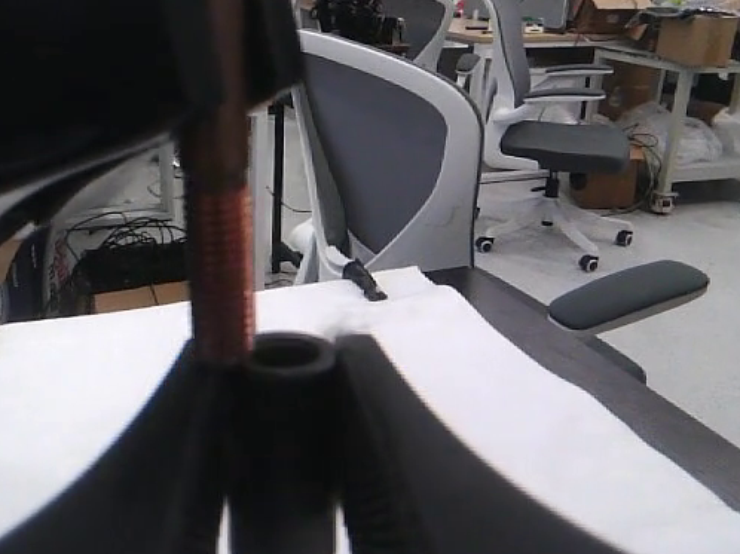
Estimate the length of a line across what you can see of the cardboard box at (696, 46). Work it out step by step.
True span ≈ 21.0 cm
Opposite edges: (695, 66), (698, 16)
Span in the image = √((698 - 695)² + (66 - 16)²) = 50 px
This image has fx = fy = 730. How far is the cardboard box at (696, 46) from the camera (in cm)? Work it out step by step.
Depth = focal length · true span / span in the image = 730 · 21.0 / 50 = 306.6 cm
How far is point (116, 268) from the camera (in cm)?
221.6
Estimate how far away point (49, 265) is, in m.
2.117
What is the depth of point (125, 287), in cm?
210.9
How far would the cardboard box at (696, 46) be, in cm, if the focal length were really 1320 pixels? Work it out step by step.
Depth = focal length · true span / span in the image = 1320 · 21.0 / 50 = 554.4 cm
